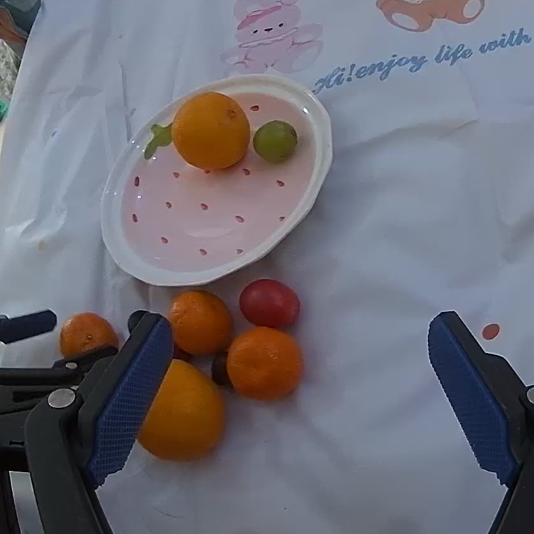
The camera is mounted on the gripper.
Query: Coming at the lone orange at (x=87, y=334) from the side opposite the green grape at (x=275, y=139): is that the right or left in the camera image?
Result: Left.
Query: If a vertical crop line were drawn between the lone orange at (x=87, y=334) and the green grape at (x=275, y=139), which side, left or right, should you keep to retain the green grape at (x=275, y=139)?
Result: Right.
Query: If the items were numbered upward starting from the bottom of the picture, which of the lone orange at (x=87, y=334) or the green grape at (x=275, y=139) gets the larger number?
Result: The green grape.
